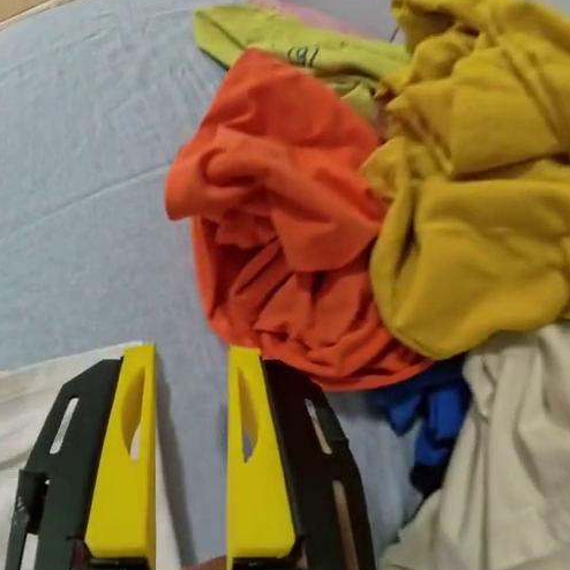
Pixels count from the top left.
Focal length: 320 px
**Question:** Is the spot at pixel (x=150, y=96) more in the foreground than the spot at pixel (x=174, y=297)?
Options: No | Yes
**Answer:** No

**Question:** From this vantage point, how far off is the spot at pixel (x=119, y=314)?
Options: 151 millimeters | 483 millimeters | 270 millimeters
**Answer:** 270 millimeters

**Question:** How do the spot at pixel (x=0, y=141) and the spot at pixel (x=177, y=203) compare, which is closer to the camera?
Options: the spot at pixel (x=0, y=141) | the spot at pixel (x=177, y=203)
**Answer:** the spot at pixel (x=177, y=203)

**Question:** I'd like the distance from the camera to the spot at pixel (x=448, y=370).
Options: 1007 millimeters | 489 millimeters | 2071 millimeters | 238 millimeters
**Answer:** 238 millimeters

**Question:** Camera-to-spot at pixel (x=165, y=112) range?
Options: 347 millimeters | 530 millimeters
**Answer:** 347 millimeters

